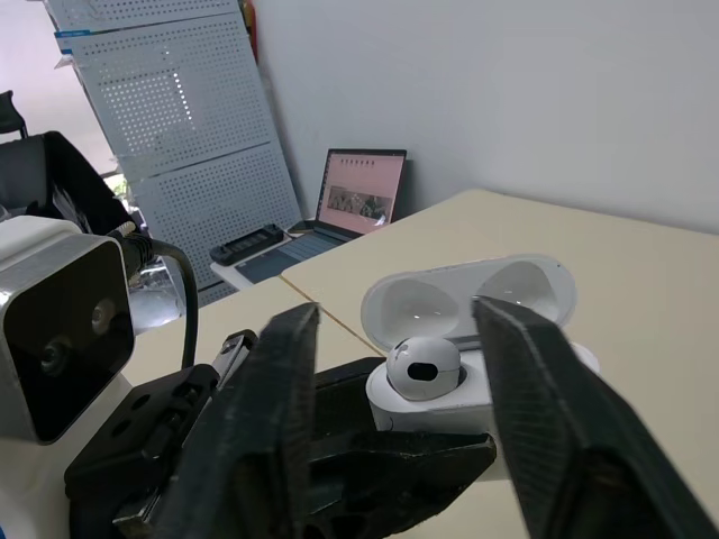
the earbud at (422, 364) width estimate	1.8 cm
